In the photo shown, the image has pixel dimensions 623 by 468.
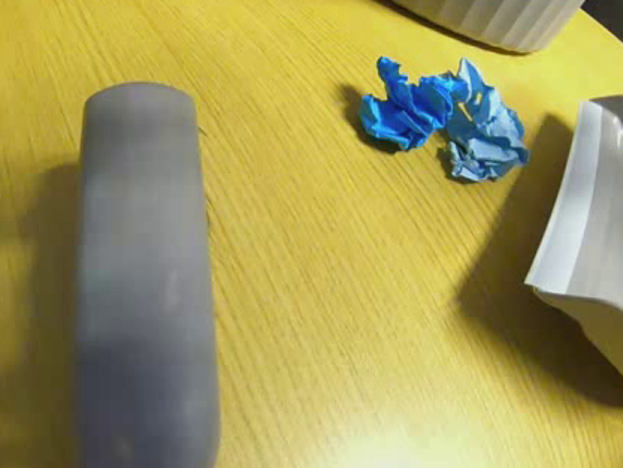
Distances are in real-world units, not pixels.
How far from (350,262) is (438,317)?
0.044m

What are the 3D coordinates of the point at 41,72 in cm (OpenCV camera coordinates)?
(-12.1, -9.6, 19.4)

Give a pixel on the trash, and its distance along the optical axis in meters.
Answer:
[444, 112], 0.209 meters

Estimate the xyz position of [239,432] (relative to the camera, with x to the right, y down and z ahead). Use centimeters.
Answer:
(-2.0, 7.2, 14.0)

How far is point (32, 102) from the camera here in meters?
0.184

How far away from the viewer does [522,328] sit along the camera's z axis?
7.82 inches

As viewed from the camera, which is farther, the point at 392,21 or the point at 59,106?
the point at 392,21

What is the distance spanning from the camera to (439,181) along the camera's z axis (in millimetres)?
223

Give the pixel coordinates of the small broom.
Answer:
[139, 334]

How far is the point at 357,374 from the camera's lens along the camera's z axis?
0.537 ft

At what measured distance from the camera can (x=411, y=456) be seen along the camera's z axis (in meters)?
0.155

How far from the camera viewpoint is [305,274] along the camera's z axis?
0.580ft

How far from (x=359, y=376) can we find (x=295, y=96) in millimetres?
148

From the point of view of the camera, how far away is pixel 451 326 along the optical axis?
7.34 inches

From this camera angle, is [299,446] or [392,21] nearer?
[299,446]

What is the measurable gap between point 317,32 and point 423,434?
0.796 ft

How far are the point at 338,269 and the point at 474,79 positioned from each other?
0.133 m

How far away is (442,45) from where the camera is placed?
0.300 metres
